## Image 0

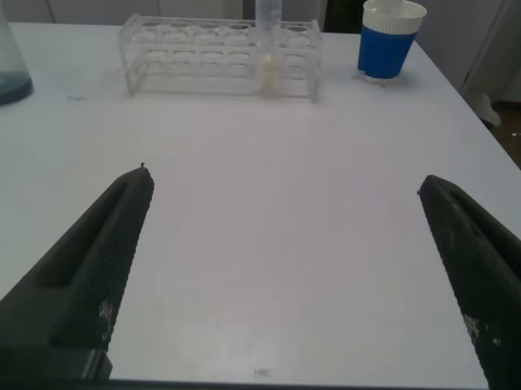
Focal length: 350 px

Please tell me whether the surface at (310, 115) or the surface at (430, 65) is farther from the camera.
the surface at (430, 65)
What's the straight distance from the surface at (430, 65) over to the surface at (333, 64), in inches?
about 5.9 in
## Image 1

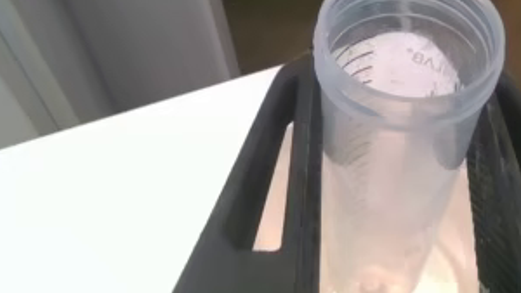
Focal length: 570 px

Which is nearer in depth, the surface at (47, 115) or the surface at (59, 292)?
the surface at (59, 292)
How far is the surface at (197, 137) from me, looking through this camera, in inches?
about 11.5 in
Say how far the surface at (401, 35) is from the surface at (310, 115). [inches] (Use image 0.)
about 6.2 in
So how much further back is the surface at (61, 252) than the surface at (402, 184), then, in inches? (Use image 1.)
about 5.7 in
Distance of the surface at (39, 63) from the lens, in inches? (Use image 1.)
about 31.4 in
